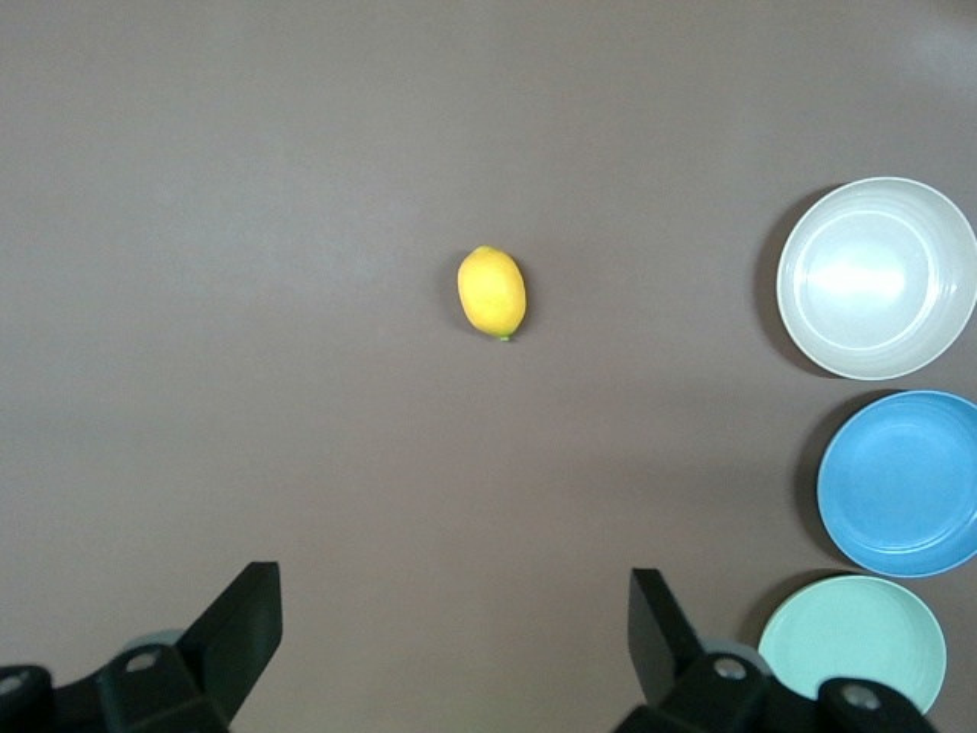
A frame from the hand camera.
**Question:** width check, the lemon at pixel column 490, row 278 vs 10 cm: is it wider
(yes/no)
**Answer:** No.

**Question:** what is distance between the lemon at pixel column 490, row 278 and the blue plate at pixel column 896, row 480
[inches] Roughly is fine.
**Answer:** 19 in.

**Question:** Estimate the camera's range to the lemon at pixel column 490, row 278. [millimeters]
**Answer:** 544 mm.

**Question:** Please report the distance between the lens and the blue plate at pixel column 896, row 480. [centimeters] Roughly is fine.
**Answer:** 62 cm.

